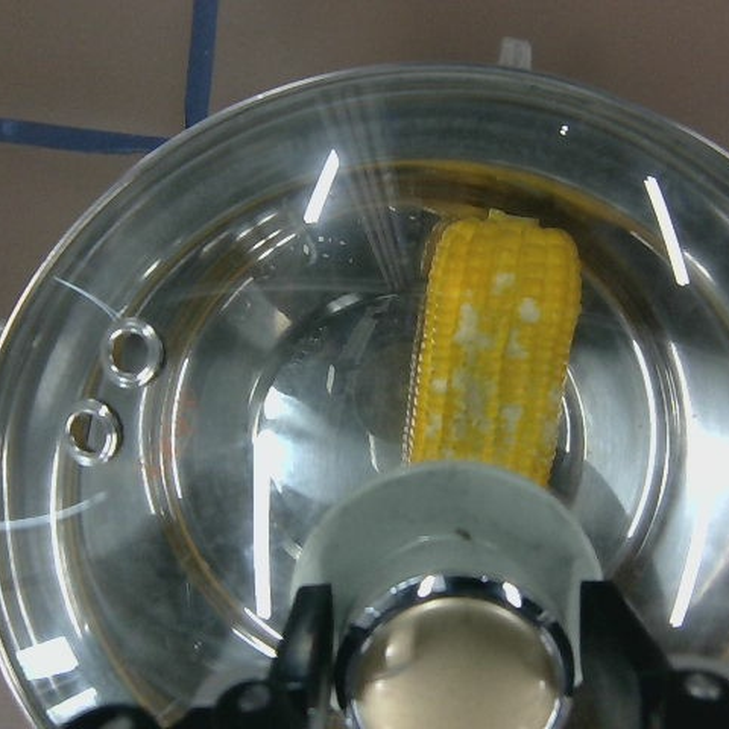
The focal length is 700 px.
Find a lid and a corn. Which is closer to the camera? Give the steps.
Lid: pixel (198, 380), depth ≈ 24.8 cm
Corn: pixel (501, 307), depth ≈ 21.9 cm
Compare the depths: 21.9 < 24.8
Closer: corn
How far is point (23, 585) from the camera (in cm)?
19.7
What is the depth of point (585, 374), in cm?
27.0
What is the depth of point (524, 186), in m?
0.199
